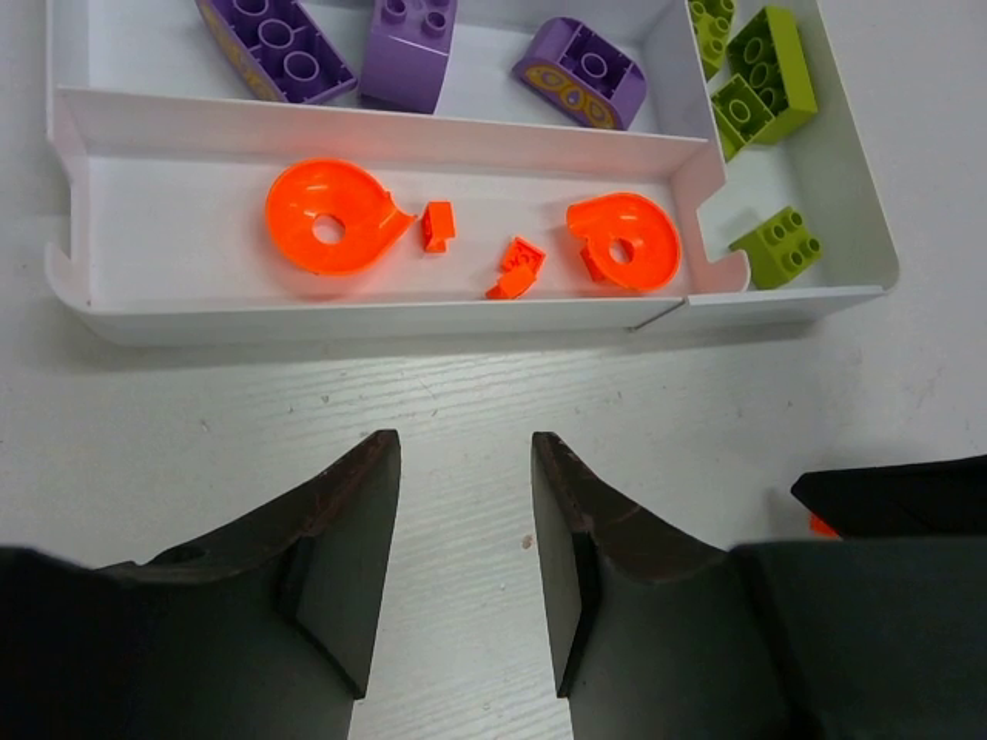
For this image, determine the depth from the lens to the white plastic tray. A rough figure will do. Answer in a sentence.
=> Relative to the camera, the white plastic tray sits at a depth of 9 inches.
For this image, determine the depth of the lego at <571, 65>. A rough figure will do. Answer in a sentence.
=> Relative to the camera, the lego at <571, 65> sits at a depth of 11 inches.
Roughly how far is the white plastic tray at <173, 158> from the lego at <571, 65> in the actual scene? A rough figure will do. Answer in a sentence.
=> distance from the white plastic tray at <173, 158> to the lego at <571, 65> is roughly 7 inches
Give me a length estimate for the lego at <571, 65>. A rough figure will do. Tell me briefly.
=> At its longest, the lego at <571, 65> measures roughly 2 inches.
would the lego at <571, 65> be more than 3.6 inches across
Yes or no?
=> No.
